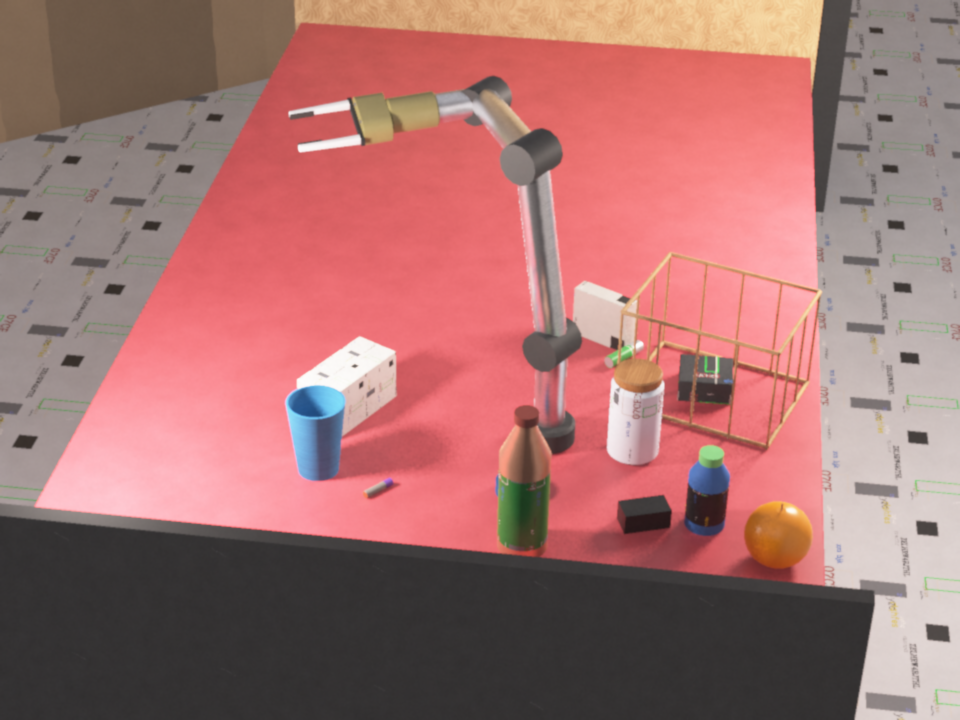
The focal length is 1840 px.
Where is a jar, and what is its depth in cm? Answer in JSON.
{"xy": [635, 411], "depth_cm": 239.0}
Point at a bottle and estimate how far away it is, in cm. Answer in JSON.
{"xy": [707, 493], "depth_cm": 228.6}
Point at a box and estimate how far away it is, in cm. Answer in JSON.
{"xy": [707, 379], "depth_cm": 255.7}
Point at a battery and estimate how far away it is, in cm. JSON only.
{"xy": [625, 354], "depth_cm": 264.2}
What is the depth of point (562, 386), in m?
2.423
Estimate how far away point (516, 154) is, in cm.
225.4
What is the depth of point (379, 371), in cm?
251.2
